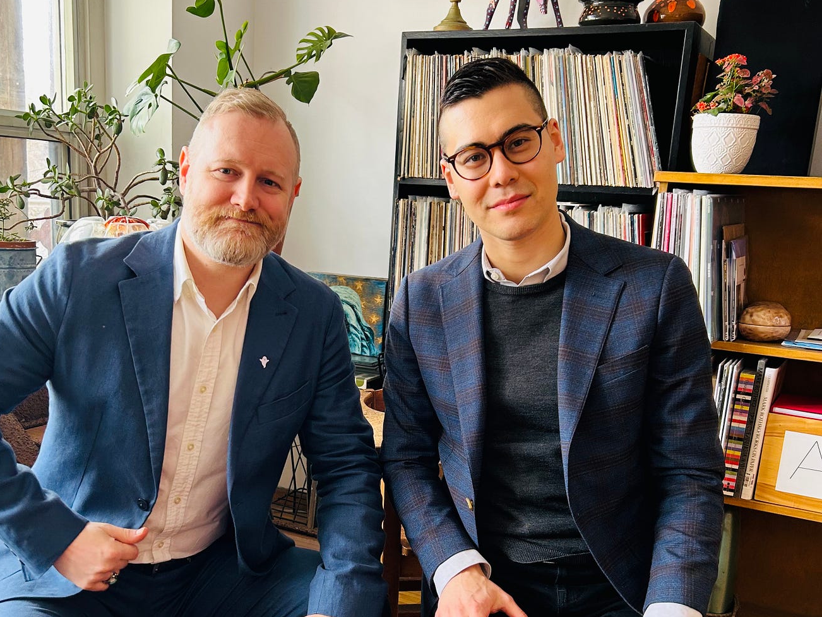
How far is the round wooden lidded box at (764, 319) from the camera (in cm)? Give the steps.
Endpoints: (738, 322), (791, 322)
True span ≈ 13.3 cm
Span in pixels = 791 − 738 = 53 px
Focal length ≈ 860 px
Depth = focal length × true span / span in pixels = 860 × 13.3 / 53 = 215.8 cm
